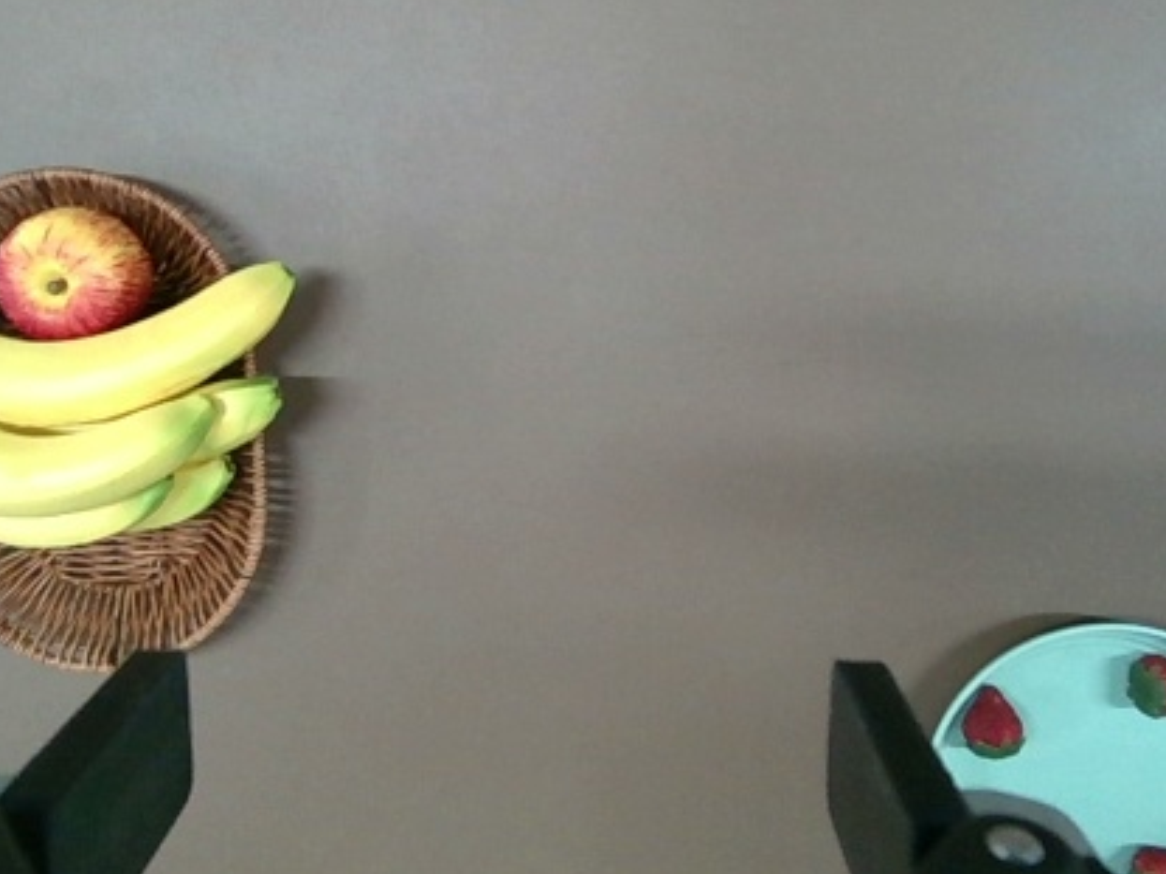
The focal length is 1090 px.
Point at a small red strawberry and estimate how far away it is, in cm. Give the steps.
Position in the image: (993, 720)
Edges: (994, 687), (994, 757)
Apparent size = 757 − 687 = 70 px
Physical size ≈ 3.9 cm
Distance = focal length × physical size ÷ apparent size = 1090 × 3.9 ÷ 70 = 60.7 cm
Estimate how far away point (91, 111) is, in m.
0.606
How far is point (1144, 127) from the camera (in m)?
0.575
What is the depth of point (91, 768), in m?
0.119
